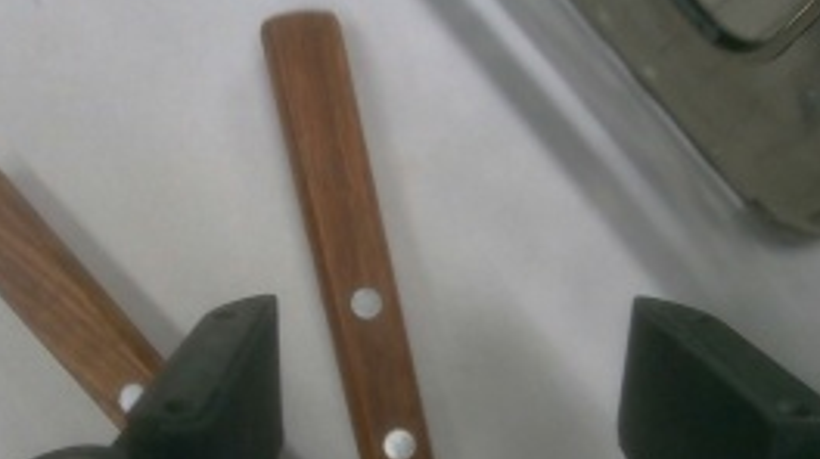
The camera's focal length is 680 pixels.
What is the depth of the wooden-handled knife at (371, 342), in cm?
13.2
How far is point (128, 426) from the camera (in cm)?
7.0
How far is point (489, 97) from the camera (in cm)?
14.2
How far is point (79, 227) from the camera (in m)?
0.146
